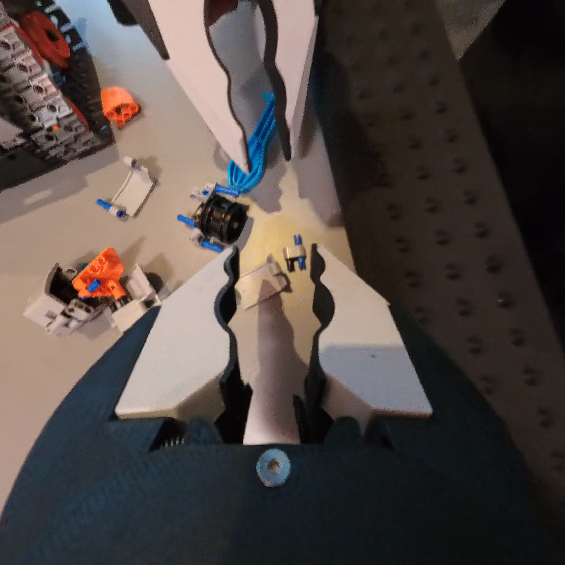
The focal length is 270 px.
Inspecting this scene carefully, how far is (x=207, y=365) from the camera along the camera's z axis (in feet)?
0.237

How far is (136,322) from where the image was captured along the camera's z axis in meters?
0.085

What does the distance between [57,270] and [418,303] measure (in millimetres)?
243

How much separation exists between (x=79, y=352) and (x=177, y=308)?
0.175 meters

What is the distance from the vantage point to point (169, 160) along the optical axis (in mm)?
219

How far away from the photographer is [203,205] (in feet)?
0.628

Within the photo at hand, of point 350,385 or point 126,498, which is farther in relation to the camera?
point 350,385

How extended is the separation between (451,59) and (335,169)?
0.338 ft

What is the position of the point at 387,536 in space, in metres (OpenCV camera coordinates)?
(0.016, 0.038, 0.043)

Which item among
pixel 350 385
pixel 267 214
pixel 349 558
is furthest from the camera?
pixel 267 214

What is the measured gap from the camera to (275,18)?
0.118m

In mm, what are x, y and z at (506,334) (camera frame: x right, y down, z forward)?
(126, 29, 159)

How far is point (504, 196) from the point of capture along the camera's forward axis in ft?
0.552

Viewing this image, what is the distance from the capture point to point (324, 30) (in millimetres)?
195

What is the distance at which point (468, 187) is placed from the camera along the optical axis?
17.1cm

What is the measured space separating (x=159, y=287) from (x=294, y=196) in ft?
0.404

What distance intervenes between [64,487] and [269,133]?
213 millimetres

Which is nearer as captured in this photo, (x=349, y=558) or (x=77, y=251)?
(x=349, y=558)

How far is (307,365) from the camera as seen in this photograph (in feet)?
0.622

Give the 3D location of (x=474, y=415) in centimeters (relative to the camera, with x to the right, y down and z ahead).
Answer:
(4.2, 2.9, 6.3)

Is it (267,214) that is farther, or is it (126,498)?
(267,214)

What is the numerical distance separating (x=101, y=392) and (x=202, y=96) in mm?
129

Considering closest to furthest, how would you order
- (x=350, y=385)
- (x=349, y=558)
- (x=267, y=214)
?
(x=349, y=558) → (x=350, y=385) → (x=267, y=214)
